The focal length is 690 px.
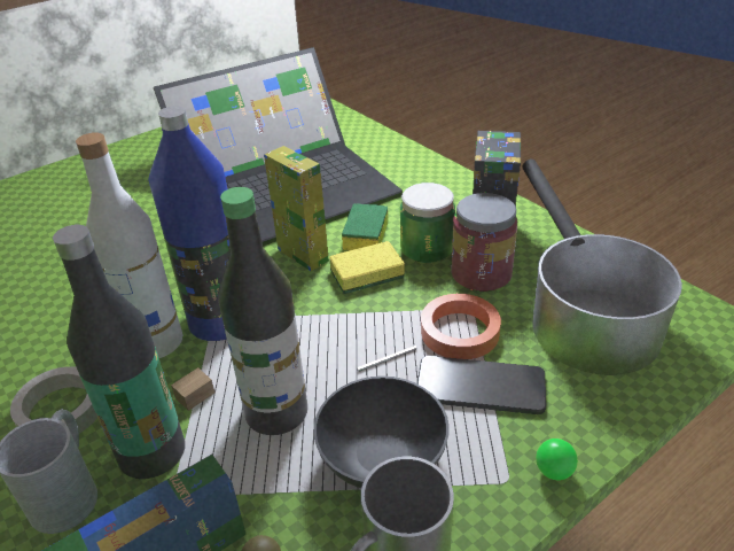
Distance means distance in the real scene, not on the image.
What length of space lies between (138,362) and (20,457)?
17.6 cm

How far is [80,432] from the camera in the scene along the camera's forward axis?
0.81 meters

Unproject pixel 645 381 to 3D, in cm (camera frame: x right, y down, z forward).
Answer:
(34.0, 13.0, 83.6)

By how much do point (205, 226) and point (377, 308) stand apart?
275 millimetres

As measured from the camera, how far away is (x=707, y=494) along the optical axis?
62.35 inches

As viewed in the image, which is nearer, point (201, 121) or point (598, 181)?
point (201, 121)

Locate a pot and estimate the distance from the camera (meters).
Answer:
(600, 289), 0.966 meters

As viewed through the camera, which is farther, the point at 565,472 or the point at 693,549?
the point at 693,549

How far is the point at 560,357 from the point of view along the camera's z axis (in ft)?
2.84

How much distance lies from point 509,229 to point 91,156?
0.53m

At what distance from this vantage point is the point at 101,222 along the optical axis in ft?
2.56

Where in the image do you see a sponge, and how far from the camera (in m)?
(367, 266), 0.994 m

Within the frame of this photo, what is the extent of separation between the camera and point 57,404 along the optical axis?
846 millimetres

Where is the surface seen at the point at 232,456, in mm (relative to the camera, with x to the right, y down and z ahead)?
(-152, 204, 773)

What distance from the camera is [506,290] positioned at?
982 mm

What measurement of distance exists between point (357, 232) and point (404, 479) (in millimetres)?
482

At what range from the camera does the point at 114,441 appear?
0.72 m

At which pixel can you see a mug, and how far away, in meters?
(55, 484), 0.670 meters

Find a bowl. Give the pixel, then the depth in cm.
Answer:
[379,426], 79.2 cm

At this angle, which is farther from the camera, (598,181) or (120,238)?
(598,181)

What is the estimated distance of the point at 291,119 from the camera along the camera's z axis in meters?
1.28
